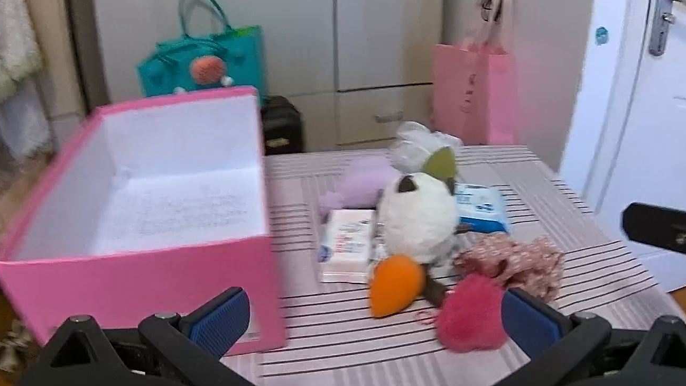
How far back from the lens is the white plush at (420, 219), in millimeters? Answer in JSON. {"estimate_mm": 332}
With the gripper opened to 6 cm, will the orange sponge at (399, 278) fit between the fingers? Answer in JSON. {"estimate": true}
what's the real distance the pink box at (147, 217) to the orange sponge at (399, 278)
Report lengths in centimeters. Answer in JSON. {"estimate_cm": 29.4}
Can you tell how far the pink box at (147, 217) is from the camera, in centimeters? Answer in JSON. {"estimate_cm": 39.8}
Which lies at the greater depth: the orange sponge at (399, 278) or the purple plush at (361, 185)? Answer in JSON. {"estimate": "purple plush"}
